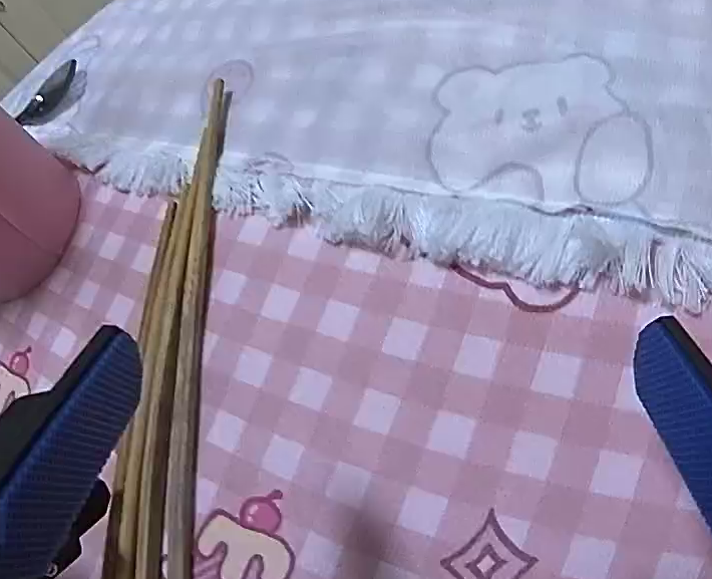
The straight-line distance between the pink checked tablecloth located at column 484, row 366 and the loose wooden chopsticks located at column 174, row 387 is 11 cm.
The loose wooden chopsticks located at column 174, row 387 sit 22 cm from the camera.
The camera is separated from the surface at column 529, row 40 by 21 cm.
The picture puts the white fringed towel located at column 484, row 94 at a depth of 21 cm.
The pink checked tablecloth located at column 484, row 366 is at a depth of 18 cm.
